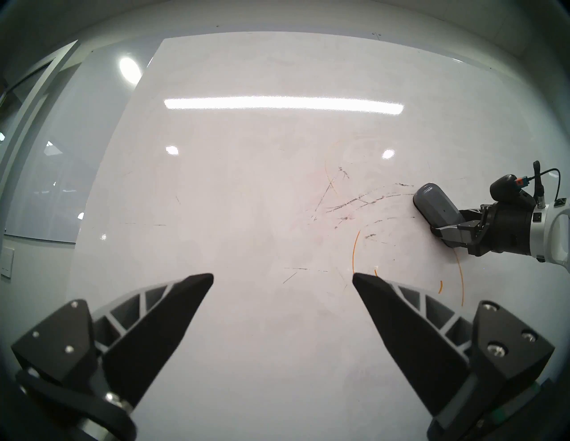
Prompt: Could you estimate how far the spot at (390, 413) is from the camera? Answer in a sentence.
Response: Measured from the camera, the spot at (390, 413) is 26.8 cm away.

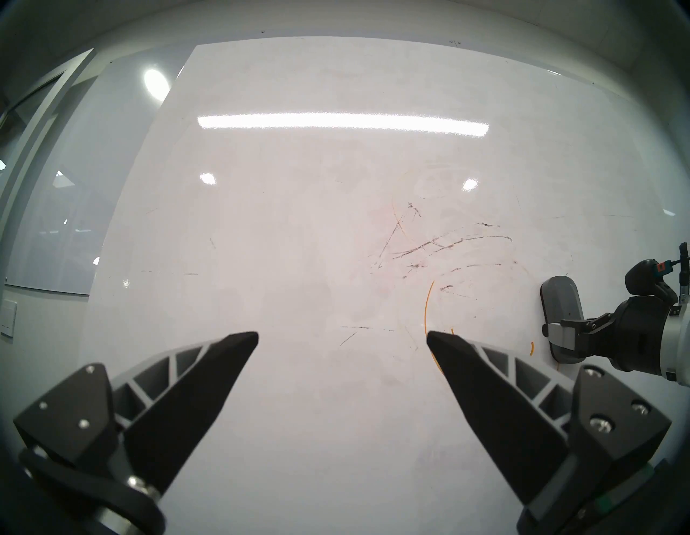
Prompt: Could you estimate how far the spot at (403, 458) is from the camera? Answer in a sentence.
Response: Measured from the camera, the spot at (403, 458) is 29.0 cm away.

